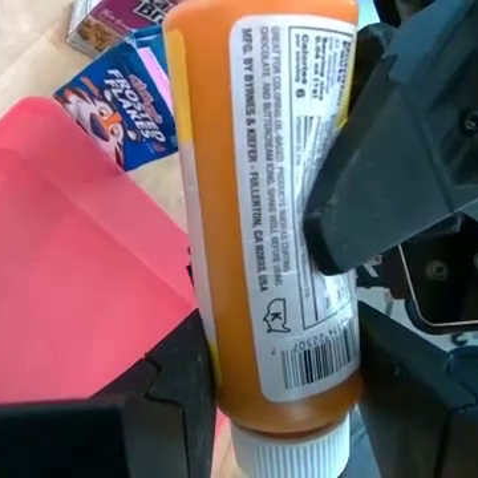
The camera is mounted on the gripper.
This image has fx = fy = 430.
Wrist camera view: which way, up or down, to aim the gripper at the orange bottle? Answer in a sentence.

Nudge it up.

distance from camera to the orange bottle (centimetres)? No need to be exact. Tell me briefly.

Close to 6 cm.

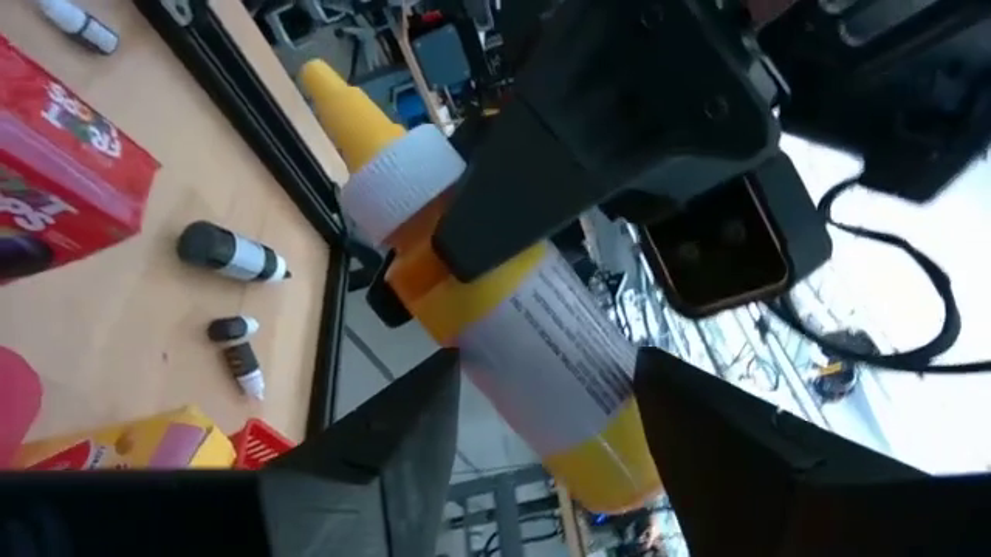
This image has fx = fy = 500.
Wrist camera view: which way, up or down, to aim the gripper at the white cap at column 418, row 164? Answer in a sentence.

Nudge it up.

distance from camera to the white cap at column 418, row 164 (centimetres)? No need to be exact. Tell me briefly.

Close to 11 cm.

